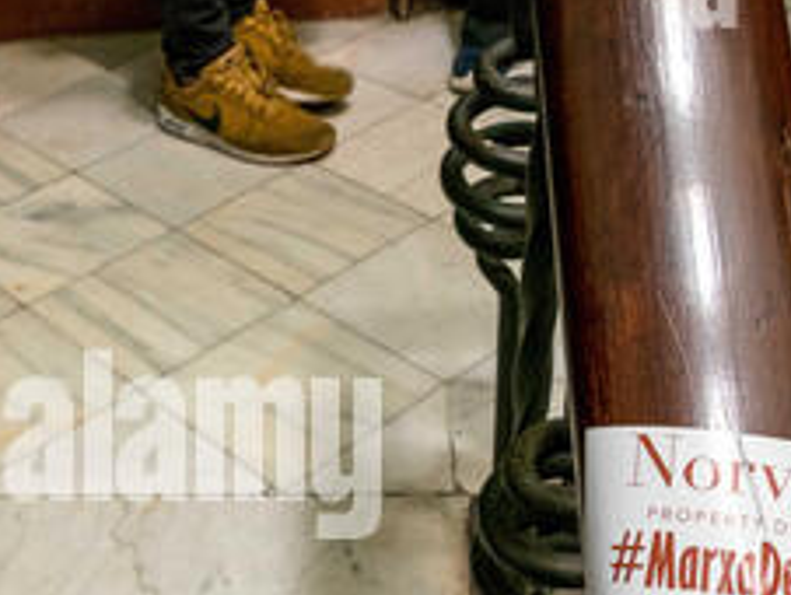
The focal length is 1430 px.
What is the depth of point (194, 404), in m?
1.458
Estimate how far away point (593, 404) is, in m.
0.680
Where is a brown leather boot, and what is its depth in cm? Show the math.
Pixel: (243, 113)
Edge pixels: (162, 85), (334, 145)
Span in the image = √((334 - 162)² + (145 - 85)²) = 182 px
Physical span ≈ 22.7 cm
Depth = focal length · physical span / span in the image = 1430 · 22.7 / 182 = 178.4 cm
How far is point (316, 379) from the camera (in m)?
1.467
